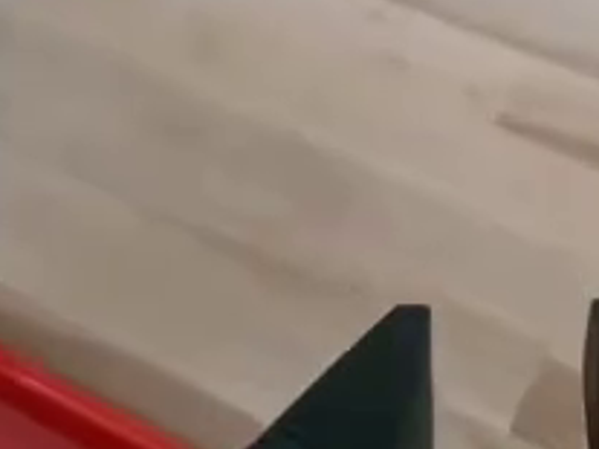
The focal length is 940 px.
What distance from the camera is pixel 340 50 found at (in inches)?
19.52

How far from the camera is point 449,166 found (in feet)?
1.52

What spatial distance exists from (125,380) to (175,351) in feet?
0.09

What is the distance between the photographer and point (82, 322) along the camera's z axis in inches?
19.04

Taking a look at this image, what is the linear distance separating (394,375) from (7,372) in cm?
41.1

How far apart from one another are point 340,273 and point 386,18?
0.461 ft

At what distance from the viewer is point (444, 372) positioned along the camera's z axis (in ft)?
1.43

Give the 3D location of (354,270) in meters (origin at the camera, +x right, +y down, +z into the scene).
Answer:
(0.028, 0.022, 0.459)

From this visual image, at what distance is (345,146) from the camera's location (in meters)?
0.48

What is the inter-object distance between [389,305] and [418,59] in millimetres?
131

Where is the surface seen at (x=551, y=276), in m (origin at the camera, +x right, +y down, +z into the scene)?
(0.120, 0.025, 0.436)

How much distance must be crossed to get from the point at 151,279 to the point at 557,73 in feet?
0.75

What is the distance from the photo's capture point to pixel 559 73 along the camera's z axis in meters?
0.46

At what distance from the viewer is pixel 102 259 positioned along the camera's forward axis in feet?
1.61

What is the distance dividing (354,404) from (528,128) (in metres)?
0.40

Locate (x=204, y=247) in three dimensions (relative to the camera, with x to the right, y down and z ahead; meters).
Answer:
(-0.046, 0.011, 0.480)

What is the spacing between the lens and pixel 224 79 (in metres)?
0.51

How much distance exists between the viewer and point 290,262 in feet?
1.53
